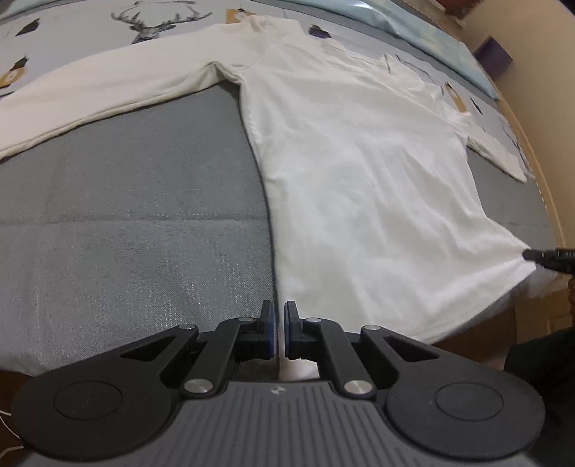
range the grey bed cover @ [123, 216] to the white shirt @ [361, 173] (cm): 25.5
the white shirt @ [361, 173]-the grey bed cover @ [123, 216] closer to camera: grey bed cover
pixel [223, 16] depth estimate (cm): 35.3
distance from camera to pixel [332, 268] (cm): 24.8
pixel [407, 118] or pixel [67, 266] nearer camera: pixel [67, 266]
pixel [67, 266] to pixel [407, 118] dist (cm): 50.0
